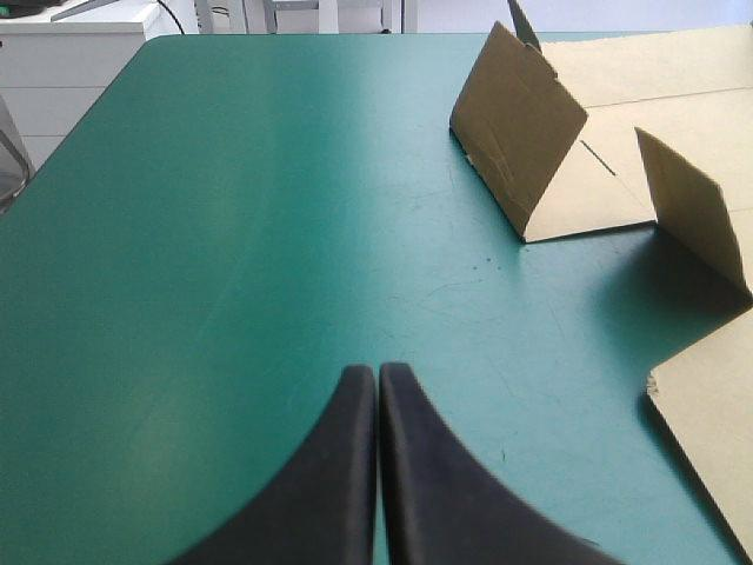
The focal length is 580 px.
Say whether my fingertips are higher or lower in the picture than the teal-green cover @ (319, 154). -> Lower
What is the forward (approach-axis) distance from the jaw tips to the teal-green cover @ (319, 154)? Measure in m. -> 0.416 m
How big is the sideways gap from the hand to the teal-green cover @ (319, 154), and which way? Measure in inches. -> Left 1.8 in
